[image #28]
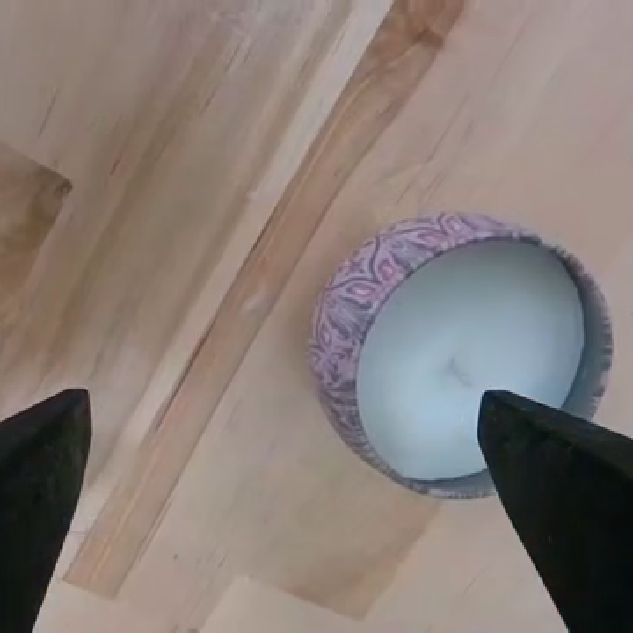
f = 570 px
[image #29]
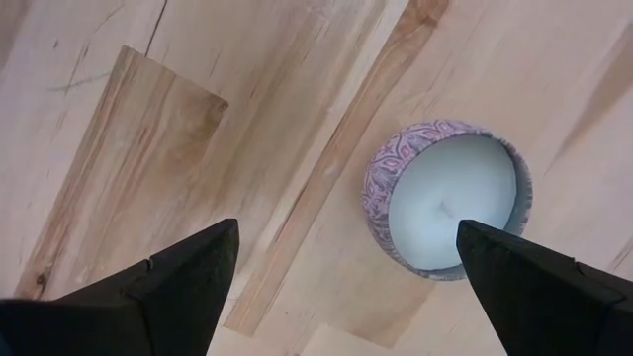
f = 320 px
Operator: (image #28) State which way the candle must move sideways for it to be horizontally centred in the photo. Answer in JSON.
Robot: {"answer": "left"}
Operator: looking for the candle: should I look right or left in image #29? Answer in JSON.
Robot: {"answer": "right"}
